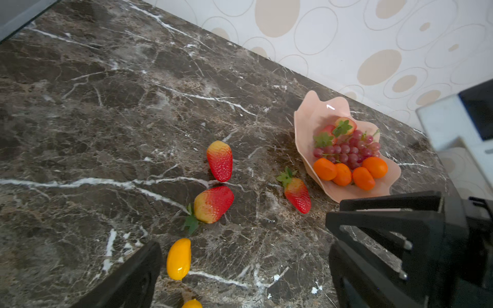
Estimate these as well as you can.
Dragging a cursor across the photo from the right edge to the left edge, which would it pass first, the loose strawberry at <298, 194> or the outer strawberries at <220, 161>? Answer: The loose strawberry.
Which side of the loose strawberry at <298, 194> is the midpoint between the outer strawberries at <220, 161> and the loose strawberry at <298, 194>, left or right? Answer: Left.
